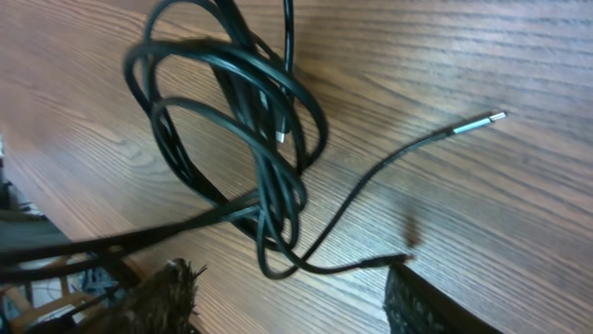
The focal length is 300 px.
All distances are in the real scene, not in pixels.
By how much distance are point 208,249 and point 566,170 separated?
0.333 m

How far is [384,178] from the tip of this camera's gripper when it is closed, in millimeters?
154

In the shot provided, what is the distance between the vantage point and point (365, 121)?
0.230 metres

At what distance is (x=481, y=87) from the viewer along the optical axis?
187 millimetres

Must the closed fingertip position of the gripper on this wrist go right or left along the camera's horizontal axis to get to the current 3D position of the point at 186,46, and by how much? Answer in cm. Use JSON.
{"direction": "left", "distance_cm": 4.4}

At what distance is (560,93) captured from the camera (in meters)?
0.168

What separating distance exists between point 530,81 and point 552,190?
67mm

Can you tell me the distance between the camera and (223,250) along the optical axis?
34.3cm

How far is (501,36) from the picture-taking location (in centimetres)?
17.7

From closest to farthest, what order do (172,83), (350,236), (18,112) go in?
(350,236) < (172,83) < (18,112)

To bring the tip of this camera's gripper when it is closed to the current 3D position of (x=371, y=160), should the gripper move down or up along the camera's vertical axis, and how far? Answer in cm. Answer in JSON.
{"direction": "up", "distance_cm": 3.9}

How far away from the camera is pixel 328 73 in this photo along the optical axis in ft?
0.780

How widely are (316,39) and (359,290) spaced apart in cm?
21.3

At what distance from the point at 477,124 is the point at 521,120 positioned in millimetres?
23

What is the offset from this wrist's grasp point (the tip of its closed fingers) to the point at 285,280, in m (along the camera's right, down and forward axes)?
(-0.008, 0.081, 0.208)

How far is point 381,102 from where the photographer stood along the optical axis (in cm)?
22.1

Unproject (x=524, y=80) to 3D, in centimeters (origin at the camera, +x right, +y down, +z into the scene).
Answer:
(13.6, -5.0, 17.5)

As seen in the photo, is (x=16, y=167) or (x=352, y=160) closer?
(x=352, y=160)

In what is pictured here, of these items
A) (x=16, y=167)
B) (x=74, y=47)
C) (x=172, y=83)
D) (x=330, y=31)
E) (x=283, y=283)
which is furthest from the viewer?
(x=16, y=167)

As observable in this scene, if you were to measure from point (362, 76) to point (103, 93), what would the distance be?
370mm

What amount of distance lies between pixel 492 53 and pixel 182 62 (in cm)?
28.2

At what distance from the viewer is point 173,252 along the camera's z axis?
396 millimetres

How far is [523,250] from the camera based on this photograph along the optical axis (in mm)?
192

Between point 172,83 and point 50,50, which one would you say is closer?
point 172,83

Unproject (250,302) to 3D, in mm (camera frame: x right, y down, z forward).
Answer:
(-48, 154, 337)

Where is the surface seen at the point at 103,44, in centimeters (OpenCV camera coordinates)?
(-25.0, -15.9, 39.1)

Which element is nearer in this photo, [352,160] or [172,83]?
[352,160]
